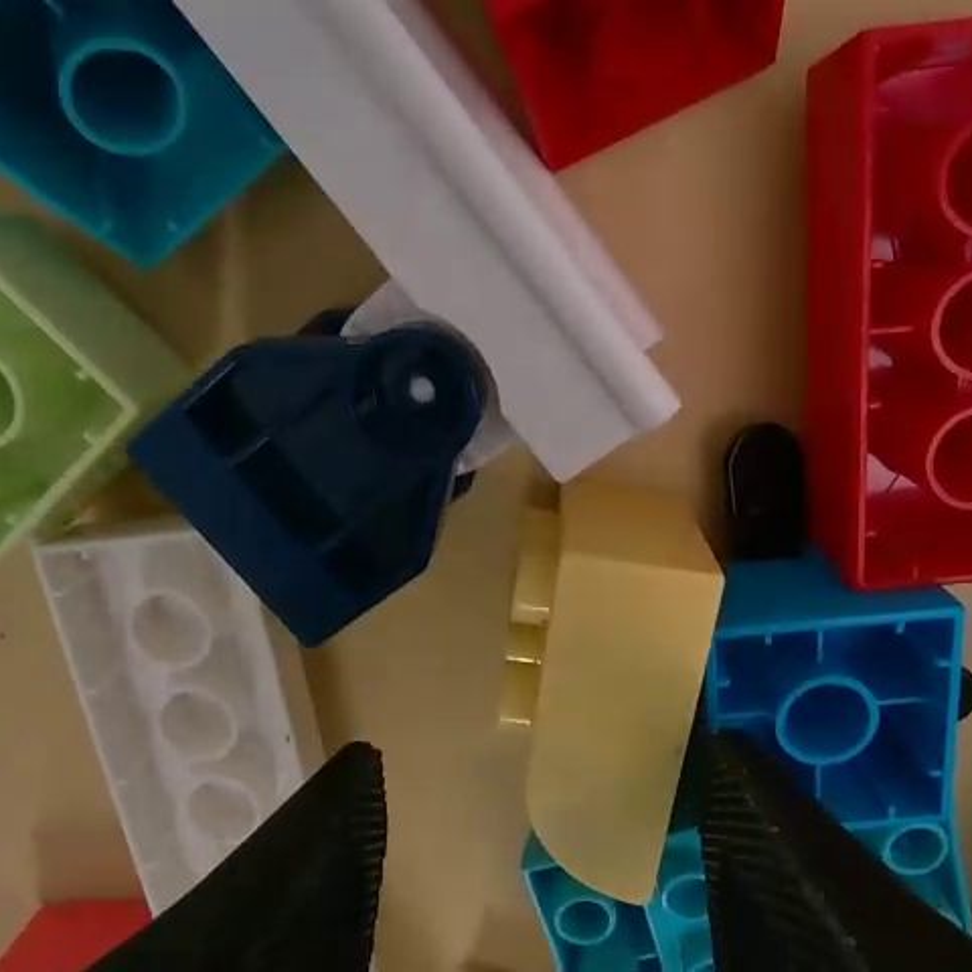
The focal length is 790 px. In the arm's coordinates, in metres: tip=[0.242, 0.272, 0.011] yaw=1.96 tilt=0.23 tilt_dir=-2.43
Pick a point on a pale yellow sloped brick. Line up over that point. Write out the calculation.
Pale yellow sloped brick: at (630, 657)
Where the gripper would land: (543, 735)
Error right in the picture ~ 0.010 m
Error up in the picture ~ 0.012 m
Picture right, in the arm's axes = (cos(yaw), sin(yaw)) = (cos(1.96), sin(1.96)) = (-0.379, 0.925)
Picture up, in the arm's axes = (-sin(yaw), cos(yaw)) = (-0.925, -0.379)
Move = error right * picture right + error up * picture up = 0.010 * (-0.379, 0.925) + 0.012 * (-0.925, -0.379) = (-0.015, 0.005) m
New position = tip + move = (0.242, 0.272) + (-0.015, 0.005) = (0.227, 0.277) m
Distance to move = sqrt((-0.015)**2 + 0.005**2) = 0.016 m
Lined up before moving (within 0.02 m)? 0.016 < 0.02, so yes
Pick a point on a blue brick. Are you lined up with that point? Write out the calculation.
Blue brick: at (831, 711)
Where the gripper would land: (543, 735)
Error right in the picture ~ 0.040 m
Error up in the picture ~ -0.001 m
Picture right, in the arm's axes = (cos(yaw), sin(yaw)) = (cos(1.96), sin(1.96)) = (-0.379, 0.925)
Picture up, in the arm's axes = (-sin(yaw), cos(yaw)) = (-0.925, -0.379)
Move = error right * picture right + error up * picture up = 0.040 * (-0.379, 0.925) + (-0.001) * (-0.925, -0.379) = (-0.014, 0.037) m
New position = tip + move = (0.242, 0.272) + (-0.014, 0.037) = (0.228, 0.309) m
Distance to move = sqrt((-0.014)**2 + 0.037**2) = 0.040 m
Lined up (within 0.02 m)? 0.040 >= 0.02, so no
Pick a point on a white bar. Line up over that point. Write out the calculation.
White bar: at (456, 225)
Where the gripper would land: (543, 735)
Error right in the picture ~ -0.009 m
Error up in the picture ~ 0.063 m
Picture right, in the arm's axes = (cos(yaw), sin(yaw)) = (cos(1.96), sin(1.96)) = (-0.379, 0.925)
Picture up, in the arm's axes = (-sin(yaw), cos(yaw)) = (-0.925, -0.379)
Move = error right * picture right + error up * picture up = -0.009 * (-0.379, 0.925) + 0.063 * (-0.925, -0.379) = (-0.055, -0.032) m
New position = tip + move = (0.242, 0.272) + (-0.055, -0.032) = (0.187, 0.240) m
Distance to move = sqrt((-0.055)**2 + (-0.032)**2) = 0.064 m
Lined up before moving (within 0.02 m)? 0.064 >= 0.02, so no
